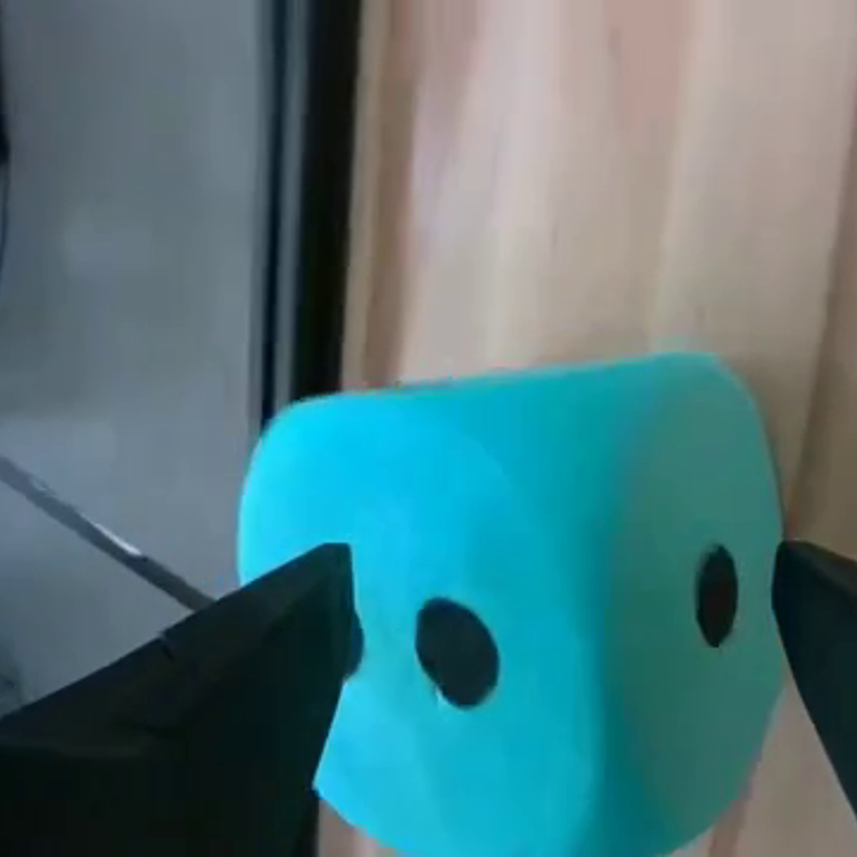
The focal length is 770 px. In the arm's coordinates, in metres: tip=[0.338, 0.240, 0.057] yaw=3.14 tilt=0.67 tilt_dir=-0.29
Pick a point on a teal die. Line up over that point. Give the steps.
Teal die: at (551, 503)
Spot straight below the gripper: (568, 570)
Error right in the image ≈ -0.001 m
Error up in the image ≈ 0.010 m
Image right, in the arm's axes = (cos(yaw), sin(yaw)) = (cos(3.14), sin(3.14)) = (-1.000, 0.002)
Image up, in the arm's axes = (-sin(yaw), cos(yaw)) = (-0.002, -1.000)
Move = error right * image right + error up * image up = -0.001 * (-1.000, 0.002) + 0.010 * (-0.002, -1.000) = (0.001, -0.010) m
Target = tip + move = (0.338, 0.240) + (0.001, -0.010) = (0.339, 0.230) m
Length of the move = sqrt(0.001^2 + (-0.010)^2) = 0.010 m
Lined up before moving (within 0.02 m)? 0.010 < 0.02, so yes
